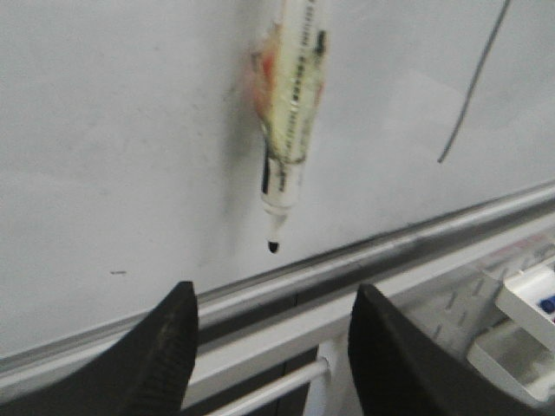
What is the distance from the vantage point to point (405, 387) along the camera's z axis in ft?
0.247

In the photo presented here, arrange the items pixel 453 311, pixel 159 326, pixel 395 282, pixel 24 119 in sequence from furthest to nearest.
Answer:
pixel 453 311
pixel 395 282
pixel 24 119
pixel 159 326

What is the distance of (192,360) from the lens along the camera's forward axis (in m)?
0.101

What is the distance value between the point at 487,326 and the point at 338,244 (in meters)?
0.340

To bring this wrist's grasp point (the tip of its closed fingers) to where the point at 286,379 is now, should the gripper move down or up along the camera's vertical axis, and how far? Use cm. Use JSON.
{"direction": "down", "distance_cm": 9.0}

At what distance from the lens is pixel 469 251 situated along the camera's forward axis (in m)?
0.337

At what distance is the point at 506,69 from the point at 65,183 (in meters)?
0.230

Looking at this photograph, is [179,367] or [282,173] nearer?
[179,367]

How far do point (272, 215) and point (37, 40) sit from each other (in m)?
0.094

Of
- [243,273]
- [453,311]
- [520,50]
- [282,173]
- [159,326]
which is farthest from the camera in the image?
[453,311]

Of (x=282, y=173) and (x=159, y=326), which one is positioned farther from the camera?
(x=282, y=173)

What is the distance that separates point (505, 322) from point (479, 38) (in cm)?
39.0

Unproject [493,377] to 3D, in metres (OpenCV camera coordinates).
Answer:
(0.232, 0.201, 0.465)

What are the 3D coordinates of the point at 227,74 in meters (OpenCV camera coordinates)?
(-0.018, -0.041, 0.150)

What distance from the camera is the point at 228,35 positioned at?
0.470 ft

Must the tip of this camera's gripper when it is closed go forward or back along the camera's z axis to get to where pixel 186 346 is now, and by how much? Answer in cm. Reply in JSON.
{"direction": "back", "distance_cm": 2.3}

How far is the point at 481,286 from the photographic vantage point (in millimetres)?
410

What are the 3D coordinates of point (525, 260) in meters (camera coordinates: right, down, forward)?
(0.259, 0.073, 0.451)

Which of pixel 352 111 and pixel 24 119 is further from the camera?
pixel 352 111

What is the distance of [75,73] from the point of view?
12.5 centimetres

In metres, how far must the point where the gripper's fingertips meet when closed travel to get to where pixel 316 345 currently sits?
0.169

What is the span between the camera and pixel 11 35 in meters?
0.112

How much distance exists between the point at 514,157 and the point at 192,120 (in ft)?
0.802

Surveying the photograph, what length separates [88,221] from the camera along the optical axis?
0.490 ft

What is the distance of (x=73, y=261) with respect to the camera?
154mm

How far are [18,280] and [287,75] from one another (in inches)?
4.45

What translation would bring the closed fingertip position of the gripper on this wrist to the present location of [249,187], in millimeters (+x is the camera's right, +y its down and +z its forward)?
(-12, -34, 64)
